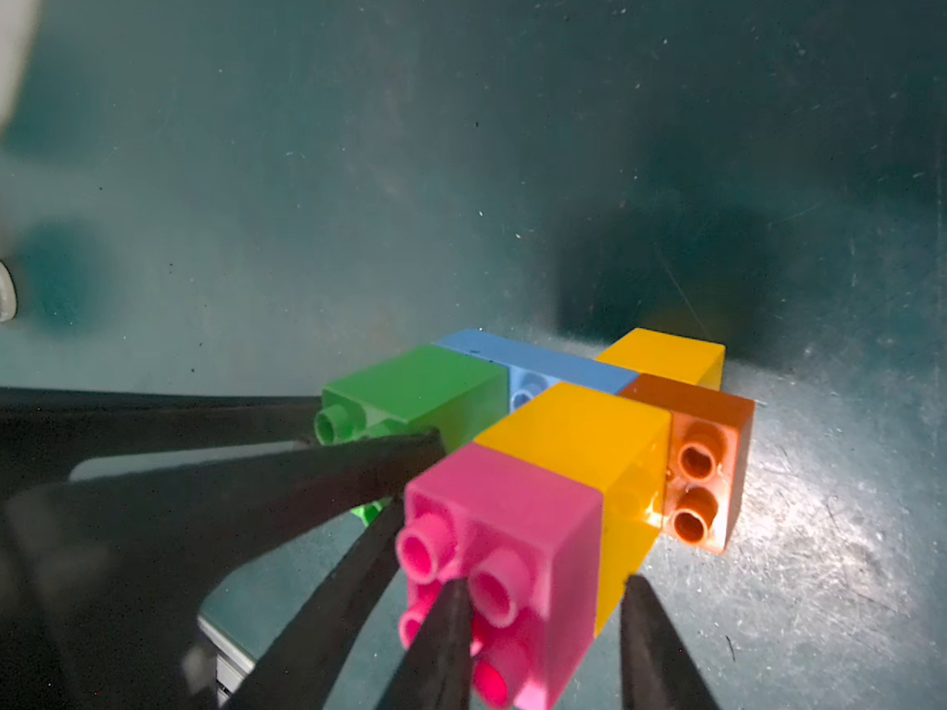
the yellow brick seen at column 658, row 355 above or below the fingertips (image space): Above.
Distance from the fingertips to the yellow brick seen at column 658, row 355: 8.4 centimeters.
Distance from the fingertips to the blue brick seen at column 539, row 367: 6.5 centimeters.
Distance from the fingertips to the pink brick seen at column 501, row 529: 2.1 centimeters.
